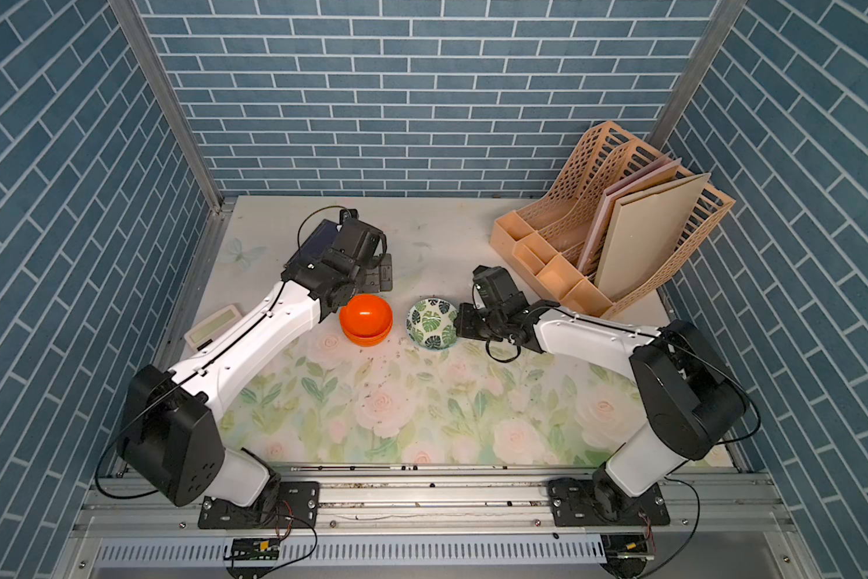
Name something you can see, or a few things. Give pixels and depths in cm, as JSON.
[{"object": "beige folder front", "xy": [646, 226], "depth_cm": 96.5}, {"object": "pink folder behind", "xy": [590, 257], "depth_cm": 94.0}]
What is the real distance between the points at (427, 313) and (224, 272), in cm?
52.2
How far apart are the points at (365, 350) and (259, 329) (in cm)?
47.4
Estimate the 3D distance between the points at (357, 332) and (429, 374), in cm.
17.7
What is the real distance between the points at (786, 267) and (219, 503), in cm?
107.1
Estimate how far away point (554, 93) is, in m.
1.013
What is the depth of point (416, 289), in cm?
104.7
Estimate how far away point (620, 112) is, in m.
1.058
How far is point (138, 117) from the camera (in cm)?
93.1
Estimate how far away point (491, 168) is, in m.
1.188
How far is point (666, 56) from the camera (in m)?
0.952
